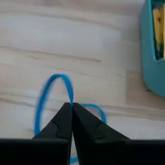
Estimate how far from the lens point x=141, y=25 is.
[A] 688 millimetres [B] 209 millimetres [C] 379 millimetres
[B]

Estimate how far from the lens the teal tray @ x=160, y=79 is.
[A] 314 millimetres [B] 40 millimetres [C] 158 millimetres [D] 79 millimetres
[C]

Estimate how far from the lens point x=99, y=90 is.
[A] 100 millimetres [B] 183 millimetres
[B]

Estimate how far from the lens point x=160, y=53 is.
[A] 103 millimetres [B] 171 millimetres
[B]

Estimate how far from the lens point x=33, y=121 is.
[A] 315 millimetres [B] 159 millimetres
[B]

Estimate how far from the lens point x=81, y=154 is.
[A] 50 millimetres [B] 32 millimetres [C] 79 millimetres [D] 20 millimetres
[C]

